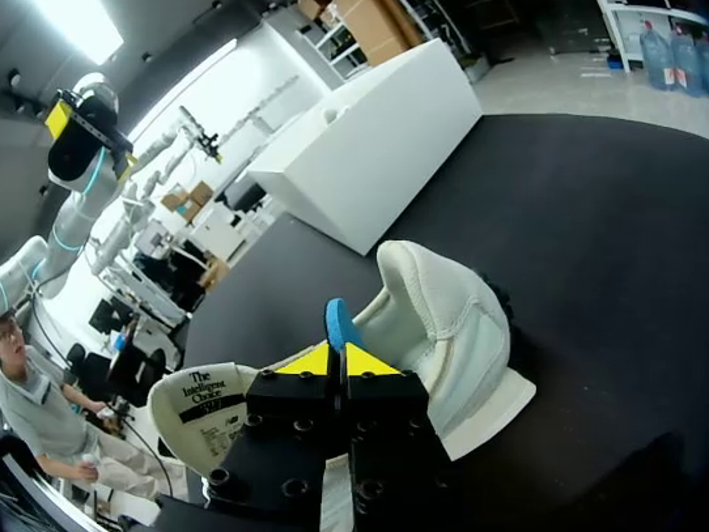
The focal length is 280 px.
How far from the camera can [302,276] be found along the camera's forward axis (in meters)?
0.397

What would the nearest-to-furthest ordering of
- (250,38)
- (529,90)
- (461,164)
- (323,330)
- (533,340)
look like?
(533,340) < (323,330) < (461,164) < (529,90) < (250,38)

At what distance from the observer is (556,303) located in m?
0.156

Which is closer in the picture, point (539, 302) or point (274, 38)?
point (539, 302)

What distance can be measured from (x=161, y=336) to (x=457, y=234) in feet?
8.490

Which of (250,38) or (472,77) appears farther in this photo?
(250,38)

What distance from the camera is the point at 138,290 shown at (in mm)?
1609

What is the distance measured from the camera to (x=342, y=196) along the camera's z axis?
29.2cm

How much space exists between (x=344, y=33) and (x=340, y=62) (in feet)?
1.962

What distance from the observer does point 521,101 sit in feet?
5.366

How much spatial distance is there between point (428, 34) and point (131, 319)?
3929 mm

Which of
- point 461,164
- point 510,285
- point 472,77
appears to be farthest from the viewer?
point 472,77

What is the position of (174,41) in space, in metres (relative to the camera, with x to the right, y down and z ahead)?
(-2.875, -3.597, 2.612)

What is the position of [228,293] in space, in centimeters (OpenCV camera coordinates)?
(-27.0, 6.2, 55.2)

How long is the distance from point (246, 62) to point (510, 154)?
4.971 meters

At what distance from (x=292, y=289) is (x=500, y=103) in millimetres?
2377

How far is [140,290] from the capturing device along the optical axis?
1623 mm

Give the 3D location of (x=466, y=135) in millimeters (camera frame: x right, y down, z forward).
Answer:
(169, -191, 355)

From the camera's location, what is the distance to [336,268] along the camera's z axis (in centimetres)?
35.5

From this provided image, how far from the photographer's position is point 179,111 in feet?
3.666

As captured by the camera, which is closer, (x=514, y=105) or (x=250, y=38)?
(x=514, y=105)

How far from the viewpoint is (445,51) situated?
29.0 cm

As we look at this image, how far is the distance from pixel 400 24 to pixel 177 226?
4.329 m
